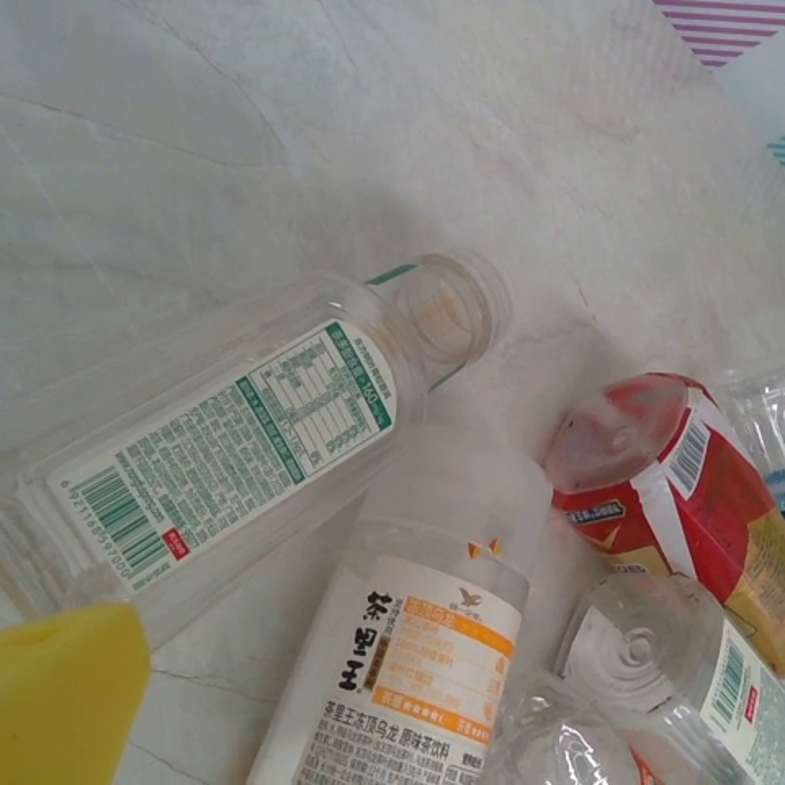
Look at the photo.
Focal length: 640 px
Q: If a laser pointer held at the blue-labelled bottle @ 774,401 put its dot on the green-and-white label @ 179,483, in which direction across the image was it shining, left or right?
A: Left
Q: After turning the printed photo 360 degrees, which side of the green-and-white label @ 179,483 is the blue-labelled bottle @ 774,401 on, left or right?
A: Right
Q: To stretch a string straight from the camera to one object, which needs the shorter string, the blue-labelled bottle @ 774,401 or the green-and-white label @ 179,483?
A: The green-and-white label
